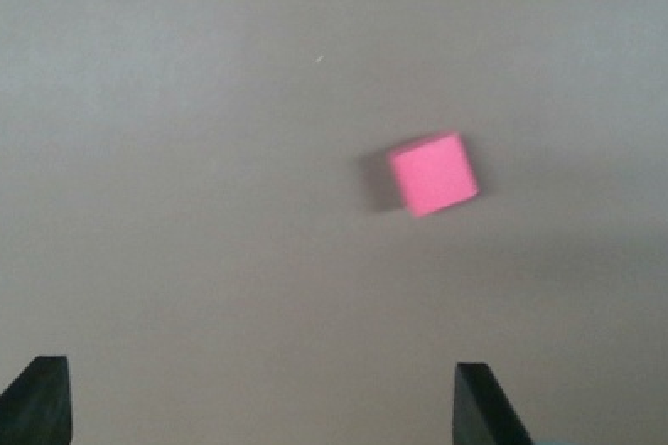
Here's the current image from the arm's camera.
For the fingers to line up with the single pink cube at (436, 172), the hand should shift 0.13 meters right.
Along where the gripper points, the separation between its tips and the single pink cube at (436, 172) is 0.43 meters.
